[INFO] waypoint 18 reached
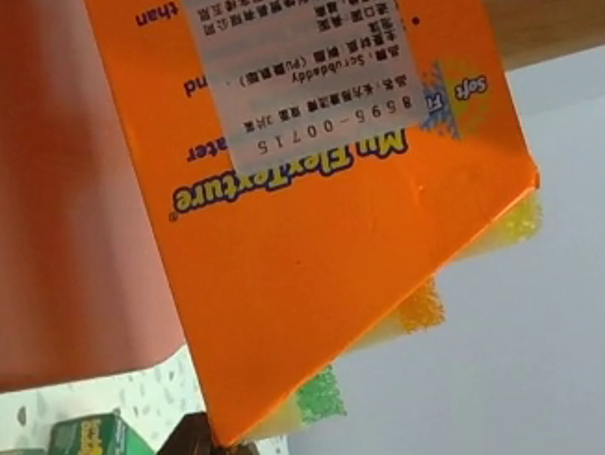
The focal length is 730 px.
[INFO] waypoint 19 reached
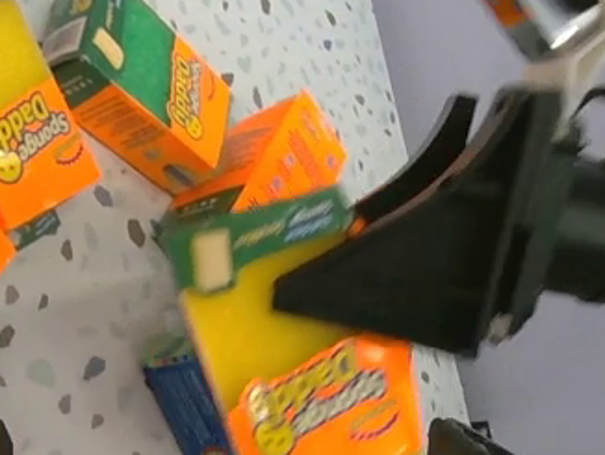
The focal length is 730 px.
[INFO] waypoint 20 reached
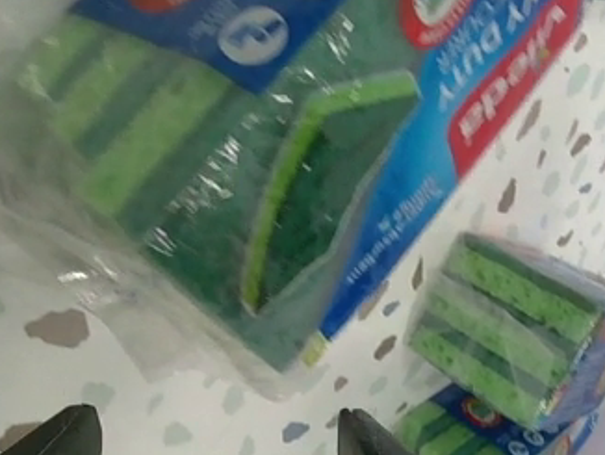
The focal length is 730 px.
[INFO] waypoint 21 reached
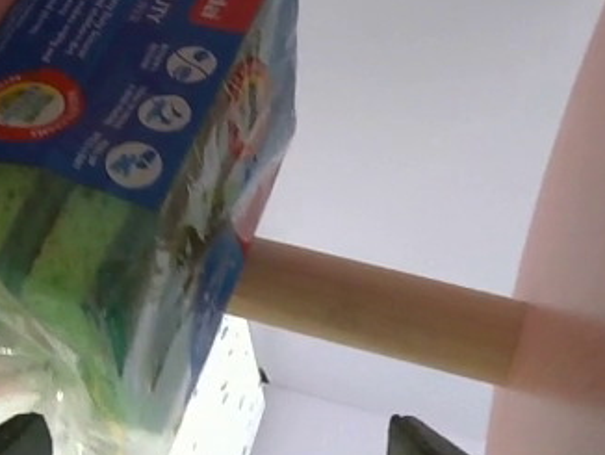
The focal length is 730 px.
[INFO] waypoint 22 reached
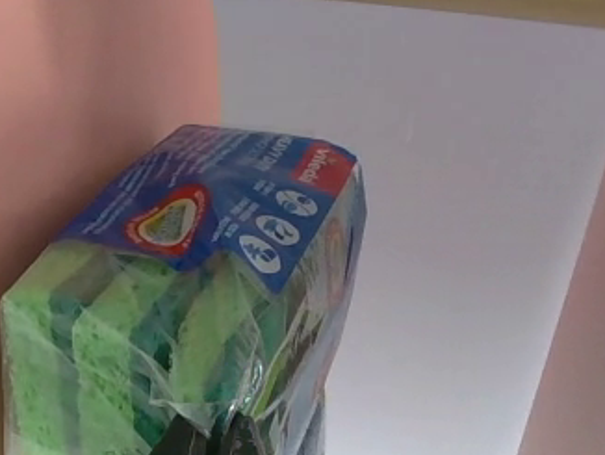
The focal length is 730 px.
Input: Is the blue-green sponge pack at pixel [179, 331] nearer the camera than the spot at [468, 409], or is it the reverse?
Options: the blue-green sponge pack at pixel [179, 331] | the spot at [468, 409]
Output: the blue-green sponge pack at pixel [179, 331]
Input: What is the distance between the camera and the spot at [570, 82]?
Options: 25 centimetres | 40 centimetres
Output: 40 centimetres
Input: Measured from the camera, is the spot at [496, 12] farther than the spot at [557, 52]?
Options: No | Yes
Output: No
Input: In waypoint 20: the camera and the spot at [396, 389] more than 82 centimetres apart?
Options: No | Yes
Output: No
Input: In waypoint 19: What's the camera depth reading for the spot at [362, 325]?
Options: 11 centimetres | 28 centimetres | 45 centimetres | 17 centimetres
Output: 28 centimetres
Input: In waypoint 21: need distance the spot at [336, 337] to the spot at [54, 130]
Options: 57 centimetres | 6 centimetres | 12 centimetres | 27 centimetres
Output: 12 centimetres
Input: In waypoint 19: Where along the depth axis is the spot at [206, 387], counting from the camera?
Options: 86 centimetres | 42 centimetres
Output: 42 centimetres
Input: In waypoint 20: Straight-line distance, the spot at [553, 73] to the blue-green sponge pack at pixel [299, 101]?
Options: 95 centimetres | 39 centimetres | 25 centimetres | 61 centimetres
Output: 25 centimetres
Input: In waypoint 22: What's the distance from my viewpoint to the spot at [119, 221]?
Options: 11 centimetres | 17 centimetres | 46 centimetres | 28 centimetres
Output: 17 centimetres
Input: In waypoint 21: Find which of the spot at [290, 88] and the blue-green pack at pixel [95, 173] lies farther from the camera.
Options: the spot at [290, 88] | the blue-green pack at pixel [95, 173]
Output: the spot at [290, 88]
